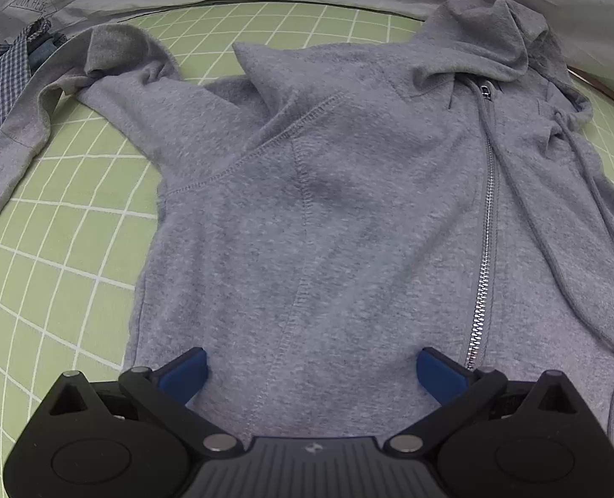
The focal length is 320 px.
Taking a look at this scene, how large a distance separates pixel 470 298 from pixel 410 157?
9.0 cm

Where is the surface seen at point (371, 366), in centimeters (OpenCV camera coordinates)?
(3.1, 5.6, 14.0)

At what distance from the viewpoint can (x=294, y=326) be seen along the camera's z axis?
147 millimetres

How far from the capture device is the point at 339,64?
217 millimetres

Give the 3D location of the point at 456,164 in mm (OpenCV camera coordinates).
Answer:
(93, -54, 176)

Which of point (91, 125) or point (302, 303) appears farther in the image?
point (91, 125)

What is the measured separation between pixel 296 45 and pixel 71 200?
24.7 cm

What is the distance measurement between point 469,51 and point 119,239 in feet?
1.151

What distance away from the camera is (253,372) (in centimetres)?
13.8

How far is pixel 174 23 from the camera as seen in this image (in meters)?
0.313

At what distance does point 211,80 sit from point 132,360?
23.4 cm

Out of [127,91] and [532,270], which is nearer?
[532,270]

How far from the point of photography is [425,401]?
0.132 metres

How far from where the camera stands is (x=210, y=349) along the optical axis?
0.142m

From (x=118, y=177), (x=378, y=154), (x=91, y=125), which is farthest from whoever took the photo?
(x=91, y=125)

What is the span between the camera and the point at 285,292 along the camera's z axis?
0.153 metres

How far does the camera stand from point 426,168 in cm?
17.8

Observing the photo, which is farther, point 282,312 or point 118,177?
point 118,177

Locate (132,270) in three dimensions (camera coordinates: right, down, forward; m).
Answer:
(-0.108, 0.012, 0.173)

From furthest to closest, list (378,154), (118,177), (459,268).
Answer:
(118,177) > (378,154) > (459,268)

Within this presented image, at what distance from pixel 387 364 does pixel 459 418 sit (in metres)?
0.080

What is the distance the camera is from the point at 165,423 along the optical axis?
0.060 metres

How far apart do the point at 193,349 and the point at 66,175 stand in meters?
0.216
